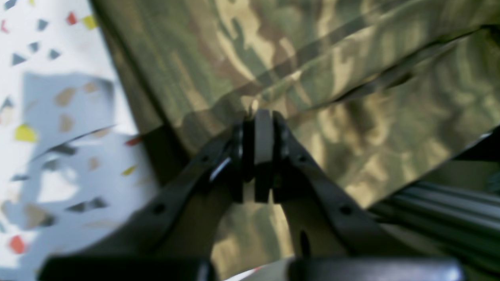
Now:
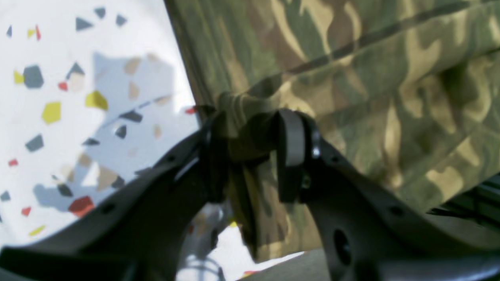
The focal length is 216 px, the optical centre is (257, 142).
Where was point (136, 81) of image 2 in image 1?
[69, 113]
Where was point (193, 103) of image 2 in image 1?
[136, 134]
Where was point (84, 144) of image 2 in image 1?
[12, 179]
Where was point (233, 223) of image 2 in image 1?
hidden
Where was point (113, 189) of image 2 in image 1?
[44, 226]
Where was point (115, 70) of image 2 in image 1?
[47, 103]
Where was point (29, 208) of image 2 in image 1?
out of view
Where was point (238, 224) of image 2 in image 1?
hidden
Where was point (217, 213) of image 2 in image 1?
hidden
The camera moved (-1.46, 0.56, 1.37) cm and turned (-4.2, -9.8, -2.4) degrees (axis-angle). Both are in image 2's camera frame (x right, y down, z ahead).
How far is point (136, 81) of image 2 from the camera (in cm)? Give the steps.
In image 1: (69, 113)
Lens distortion: small
Corrected for the turn = (69, 113) rotated by (4.2, 9.8, 2.4) degrees = (126, 95)
Shift in y = 95 − 81 = 14 px
Pixels from centre = 95 − 142 = -47 px
Depth = (focal length × move down − pixels from centre × move ahead) ÷ shift = (216 × 0.56 − (-47) × 1.37) ÷ 14 = (120.96 − (-64.39)) ÷ 14 = 185.35 ÷ 14 = 13.2 cm
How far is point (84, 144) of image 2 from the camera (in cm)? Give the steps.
In image 1: (12, 179)
Lens distortion: too large to triangulate
Depth ≈ 12.9 cm
